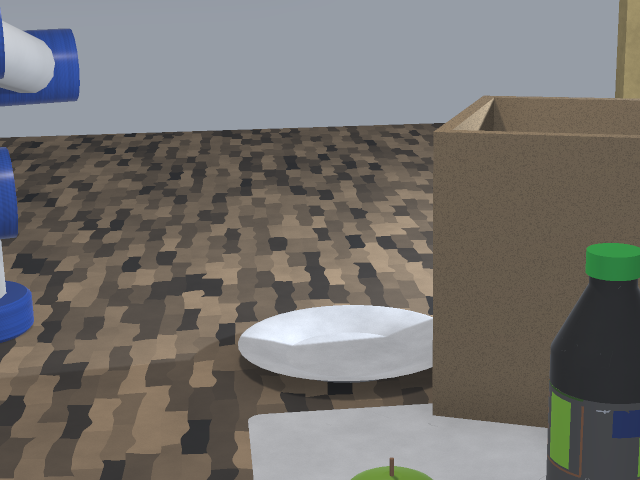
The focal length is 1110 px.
Q1. What depth does the camera see the plate at 341,343 at?
(A) 303.4 cm
(B) 174.7 cm
(C) 526.9 cm
(D) 100.6 cm
A1. D

Q2. Is the spot at 499,125 more in the foreground than the spot at 477,262?
(A) No
(B) Yes
A2. A

Q3. In terms of depth, which comes first from the camera: the spot at 610,232 or the spot at 391,297?
(A) the spot at 610,232
(B) the spot at 391,297
A3. A

Q4. How far is it from the spot at 424,133 over to the plate at 341,343?
(A) 118.0 cm
(B) 73.6 cm
A4. A

Q5. Distance, the spot at 391,297 to the spot at 610,232?
(A) 22.0 cm
(B) 39.6 cm
(C) 12.2 cm
(D) 71.1 cm
A5. B

Q6. Find which of the spot at 520,381 and the spot at 424,133 lies farther from the camera.
(A) the spot at 424,133
(B) the spot at 520,381
A6. A

